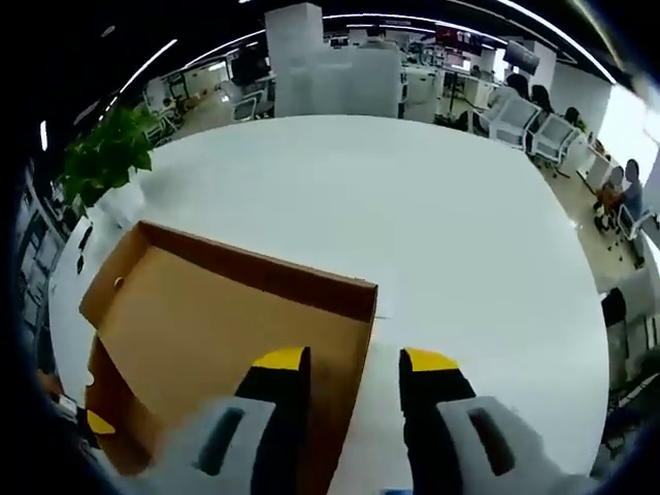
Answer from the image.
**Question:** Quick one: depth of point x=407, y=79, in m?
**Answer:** 1.841 m

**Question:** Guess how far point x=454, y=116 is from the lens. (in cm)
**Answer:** 237.4 cm

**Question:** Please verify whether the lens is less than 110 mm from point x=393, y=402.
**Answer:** no

